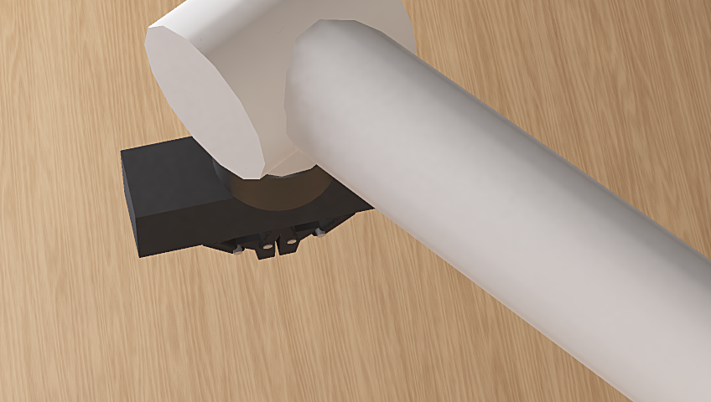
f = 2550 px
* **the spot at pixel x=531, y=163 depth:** 98.0 centimeters.
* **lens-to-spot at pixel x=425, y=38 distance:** 180.0 centimeters.
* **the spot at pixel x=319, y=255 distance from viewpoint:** 170.9 centimeters.
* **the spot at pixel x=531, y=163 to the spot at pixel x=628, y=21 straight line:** 84.6 centimeters.
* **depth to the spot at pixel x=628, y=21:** 180.9 centimeters.
